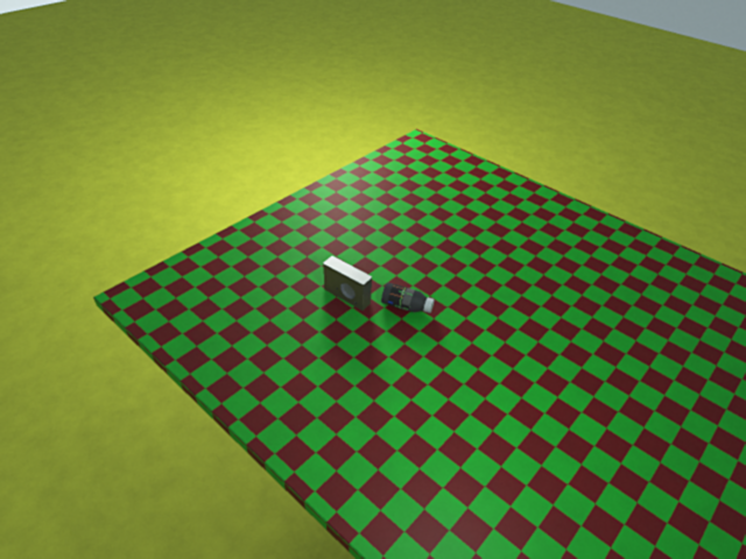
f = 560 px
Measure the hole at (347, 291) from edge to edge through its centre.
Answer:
approx. 3.8 centimeters
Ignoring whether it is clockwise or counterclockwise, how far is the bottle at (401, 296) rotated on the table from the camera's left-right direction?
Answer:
approx. 21°
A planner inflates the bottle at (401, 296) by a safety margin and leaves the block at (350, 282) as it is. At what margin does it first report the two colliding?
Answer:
approx. 2.4 centimeters
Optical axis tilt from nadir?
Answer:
approx. 48°
